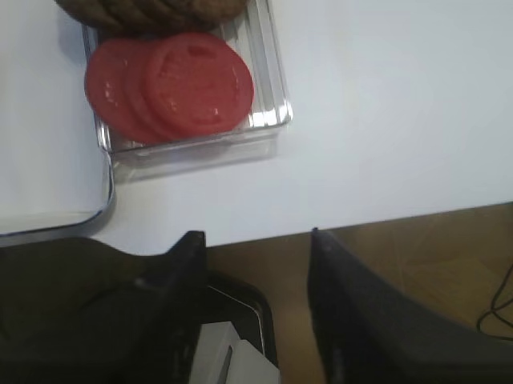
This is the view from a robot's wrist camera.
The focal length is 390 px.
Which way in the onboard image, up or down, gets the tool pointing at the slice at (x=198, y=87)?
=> up
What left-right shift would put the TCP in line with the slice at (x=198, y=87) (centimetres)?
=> left 4.2cm
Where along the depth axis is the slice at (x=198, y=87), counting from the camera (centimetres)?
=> 28.3cm
